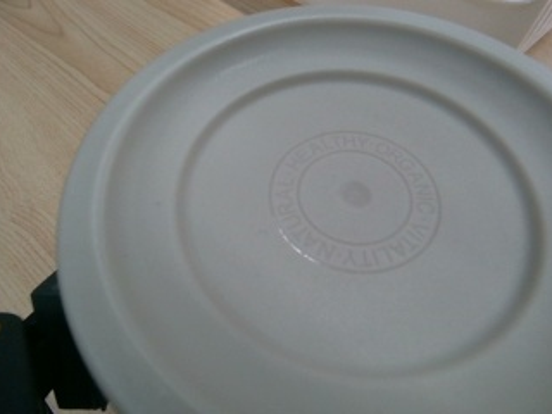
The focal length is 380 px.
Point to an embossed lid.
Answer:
[356, 194]

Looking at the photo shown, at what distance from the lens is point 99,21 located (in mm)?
223

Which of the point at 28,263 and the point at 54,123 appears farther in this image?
the point at 54,123

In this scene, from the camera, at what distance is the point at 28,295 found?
0.434 feet

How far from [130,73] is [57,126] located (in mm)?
45

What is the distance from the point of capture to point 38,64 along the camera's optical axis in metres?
0.202

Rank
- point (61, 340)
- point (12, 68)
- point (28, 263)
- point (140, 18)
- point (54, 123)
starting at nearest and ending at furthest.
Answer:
point (61, 340), point (28, 263), point (54, 123), point (12, 68), point (140, 18)

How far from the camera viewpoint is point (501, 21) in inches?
5.63

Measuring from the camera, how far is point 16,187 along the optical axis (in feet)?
0.521

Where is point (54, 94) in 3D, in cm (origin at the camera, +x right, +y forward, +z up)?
(-11.0, 18.9, 5.6)

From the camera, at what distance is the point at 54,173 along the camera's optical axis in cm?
16.2

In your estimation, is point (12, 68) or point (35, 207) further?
point (12, 68)

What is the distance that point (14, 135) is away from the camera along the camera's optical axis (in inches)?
6.87

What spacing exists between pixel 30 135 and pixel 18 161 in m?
0.015

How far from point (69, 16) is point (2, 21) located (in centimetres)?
3.8

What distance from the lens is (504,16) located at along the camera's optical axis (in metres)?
0.140

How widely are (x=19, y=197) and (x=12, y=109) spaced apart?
56 millimetres

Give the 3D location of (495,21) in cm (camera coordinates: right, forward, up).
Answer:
(8.7, 14.3, 7.3)
